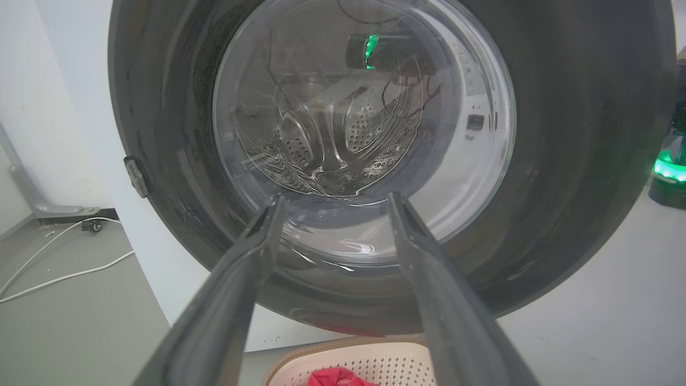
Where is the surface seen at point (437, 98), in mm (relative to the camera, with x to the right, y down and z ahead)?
(135, -121, 361)

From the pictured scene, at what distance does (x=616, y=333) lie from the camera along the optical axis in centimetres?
58.6

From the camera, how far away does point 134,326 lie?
1.997ft

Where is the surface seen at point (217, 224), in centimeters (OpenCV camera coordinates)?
(-15.7, 5.0, 33.9)

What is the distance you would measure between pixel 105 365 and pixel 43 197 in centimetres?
73.7

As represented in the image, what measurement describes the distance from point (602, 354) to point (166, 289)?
899 millimetres

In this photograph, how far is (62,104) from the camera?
2.463 feet

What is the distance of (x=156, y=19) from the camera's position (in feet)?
0.767

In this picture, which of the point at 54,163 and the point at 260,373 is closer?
the point at 260,373

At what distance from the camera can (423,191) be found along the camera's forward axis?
0.421 meters

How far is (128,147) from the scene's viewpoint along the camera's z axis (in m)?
0.281

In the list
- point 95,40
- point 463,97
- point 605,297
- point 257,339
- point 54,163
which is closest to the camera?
point 95,40

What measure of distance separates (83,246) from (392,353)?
1.028 metres

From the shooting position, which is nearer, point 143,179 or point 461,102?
point 143,179

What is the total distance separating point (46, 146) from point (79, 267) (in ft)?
1.344

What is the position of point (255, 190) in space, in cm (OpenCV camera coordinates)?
(-12.0, 0.6, 37.6)

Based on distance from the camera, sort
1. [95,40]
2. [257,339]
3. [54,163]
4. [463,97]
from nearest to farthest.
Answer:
[95,40] → [463,97] → [257,339] → [54,163]

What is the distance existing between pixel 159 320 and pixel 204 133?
1.832ft

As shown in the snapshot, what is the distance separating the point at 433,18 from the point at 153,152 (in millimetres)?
353

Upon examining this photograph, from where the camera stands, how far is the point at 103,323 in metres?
0.613

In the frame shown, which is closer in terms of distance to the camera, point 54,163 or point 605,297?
point 605,297

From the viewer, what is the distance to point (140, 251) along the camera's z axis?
0.379 meters

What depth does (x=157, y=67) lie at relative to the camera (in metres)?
0.256
